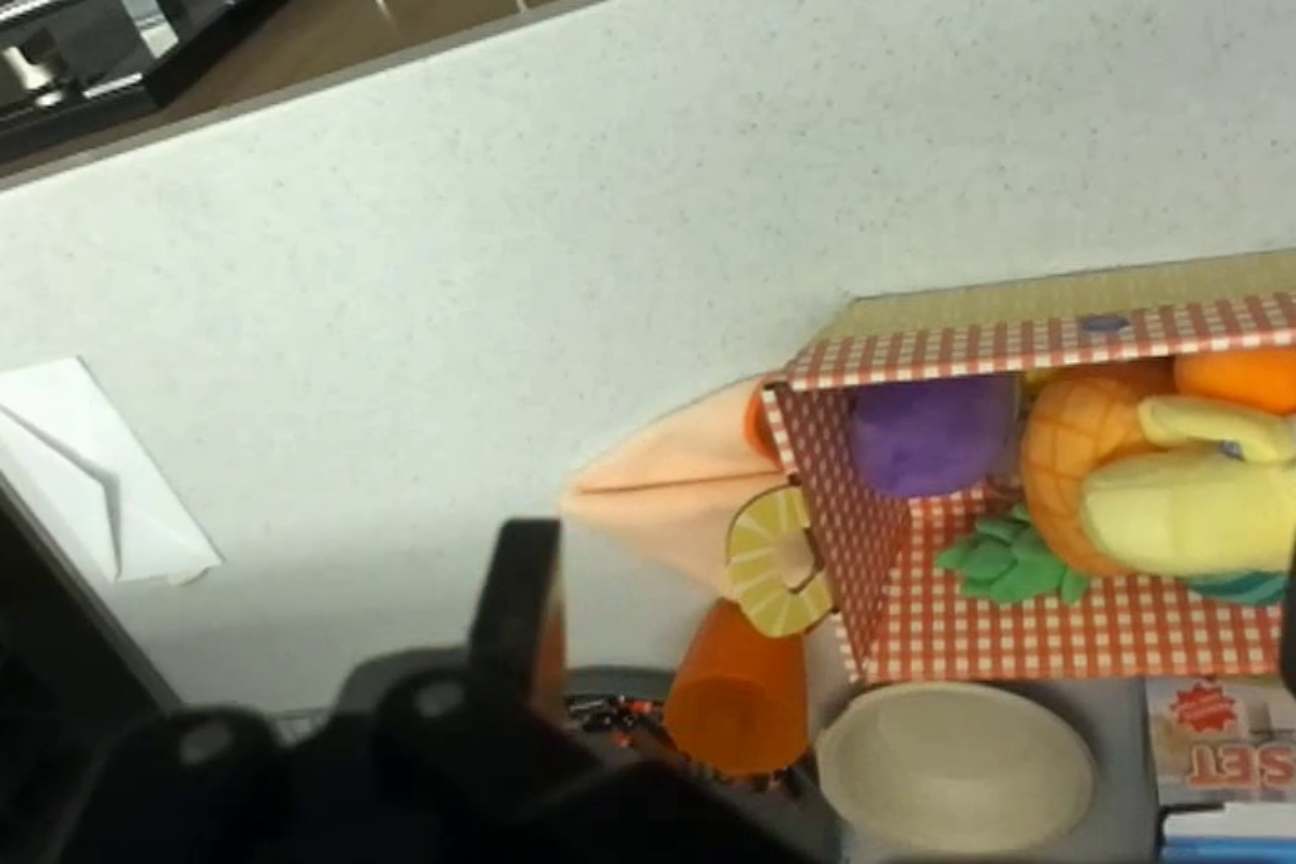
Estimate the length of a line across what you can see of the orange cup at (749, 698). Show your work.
Real size ≈ 7.5 cm
Edges: (681, 667), (806, 725)
Apparent size = √((806 - 681)² + (725 - 667)²) = 138 px
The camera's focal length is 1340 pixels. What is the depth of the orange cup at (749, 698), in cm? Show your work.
Distance from the camera = focal length · real size / apparent size = 1340 · 7.5 / 138 = 72.8 cm
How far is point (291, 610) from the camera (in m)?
0.865
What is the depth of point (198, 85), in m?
0.858
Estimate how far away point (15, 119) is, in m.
0.903
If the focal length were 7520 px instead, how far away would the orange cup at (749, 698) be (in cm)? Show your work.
Distance from the camera = focal length · real size / apparent size = 7520 · 7.5 / 138 = 408.7 cm
